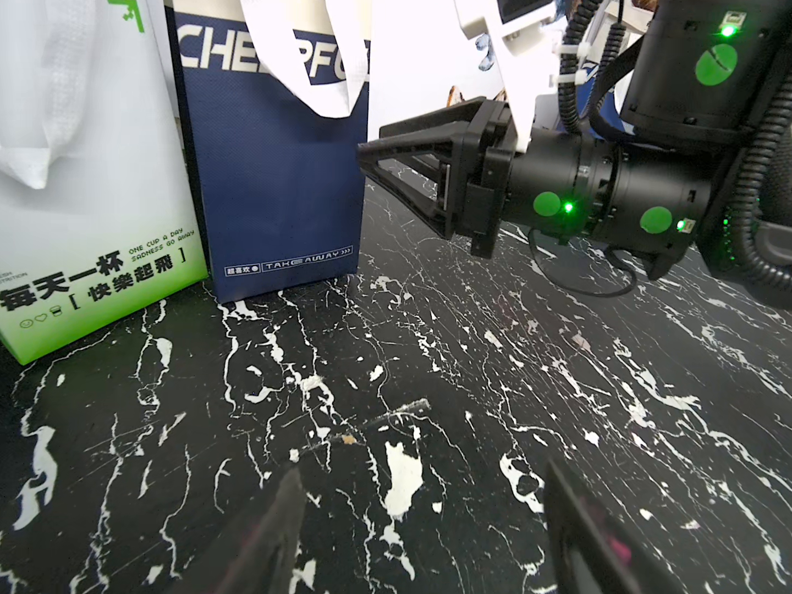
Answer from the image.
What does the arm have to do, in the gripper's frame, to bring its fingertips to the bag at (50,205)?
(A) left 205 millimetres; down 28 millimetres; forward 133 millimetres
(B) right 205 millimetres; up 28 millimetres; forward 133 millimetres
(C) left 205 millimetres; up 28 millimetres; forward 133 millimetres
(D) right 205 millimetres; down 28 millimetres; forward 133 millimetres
(C)
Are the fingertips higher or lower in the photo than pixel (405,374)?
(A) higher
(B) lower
(B)
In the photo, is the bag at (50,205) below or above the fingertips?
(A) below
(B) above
(B)
